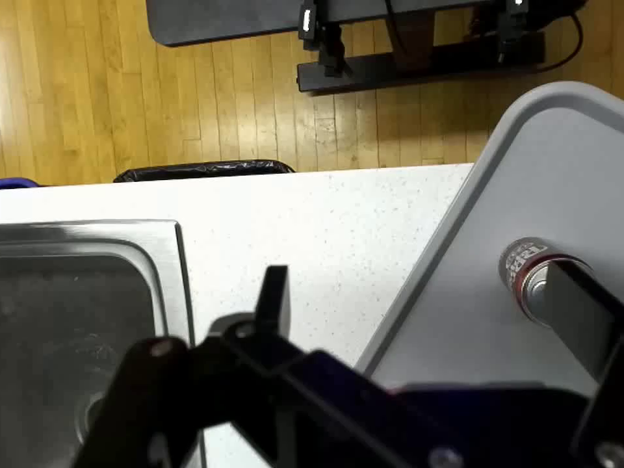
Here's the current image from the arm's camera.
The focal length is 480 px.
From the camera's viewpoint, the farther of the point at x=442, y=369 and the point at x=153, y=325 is the point at x=153, y=325.
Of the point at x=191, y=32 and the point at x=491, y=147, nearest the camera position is the point at x=491, y=147.
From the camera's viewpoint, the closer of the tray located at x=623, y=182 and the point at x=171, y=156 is the tray located at x=623, y=182.
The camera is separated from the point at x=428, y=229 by 450 mm.
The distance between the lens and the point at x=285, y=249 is 486 mm.
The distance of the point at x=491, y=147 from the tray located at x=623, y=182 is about 118 mm.
